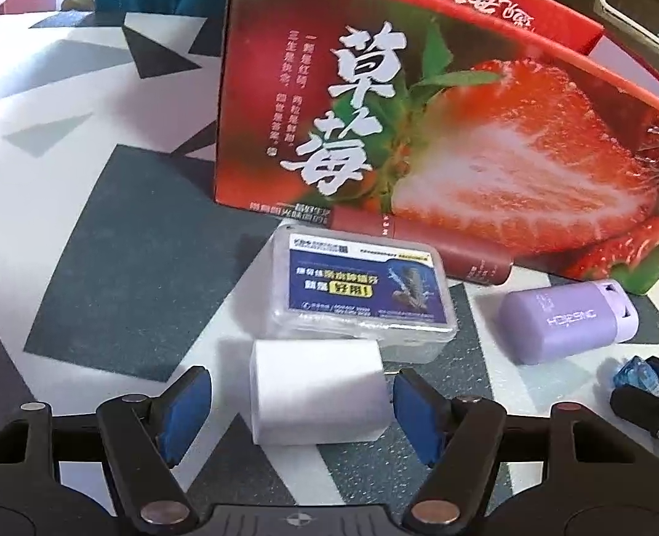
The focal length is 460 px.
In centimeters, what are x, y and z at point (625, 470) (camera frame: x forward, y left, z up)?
(6.3, -5.3, -3.5)

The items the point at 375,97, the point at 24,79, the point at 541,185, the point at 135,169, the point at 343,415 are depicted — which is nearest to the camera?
the point at 343,415

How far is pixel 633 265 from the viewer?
0.256m

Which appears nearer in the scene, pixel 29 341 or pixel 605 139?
pixel 29 341

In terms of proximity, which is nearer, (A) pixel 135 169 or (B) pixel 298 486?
(B) pixel 298 486

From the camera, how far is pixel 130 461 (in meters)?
0.070

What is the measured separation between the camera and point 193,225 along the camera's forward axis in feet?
0.740

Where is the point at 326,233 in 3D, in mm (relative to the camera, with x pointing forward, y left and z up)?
(204, 1, 15)

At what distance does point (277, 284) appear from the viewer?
17.9 cm

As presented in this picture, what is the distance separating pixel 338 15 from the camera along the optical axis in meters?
0.163

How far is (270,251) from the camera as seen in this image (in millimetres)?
225

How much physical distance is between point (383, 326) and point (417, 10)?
0.126m

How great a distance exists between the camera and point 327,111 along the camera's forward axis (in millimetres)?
195

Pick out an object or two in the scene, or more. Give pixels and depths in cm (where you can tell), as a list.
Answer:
- white charger plug (318, 394): 14.7 cm
- clear floss-pick case (358, 296)
- red strawberry box (463, 123): 19.5 cm
- lilac case (567, 323): 20.9 cm
- dark red tube (456, 259): 23.0 cm

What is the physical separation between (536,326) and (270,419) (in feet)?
0.447

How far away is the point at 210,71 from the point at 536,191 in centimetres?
26.8

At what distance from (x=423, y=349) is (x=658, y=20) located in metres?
0.717

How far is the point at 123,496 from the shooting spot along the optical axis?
61 millimetres
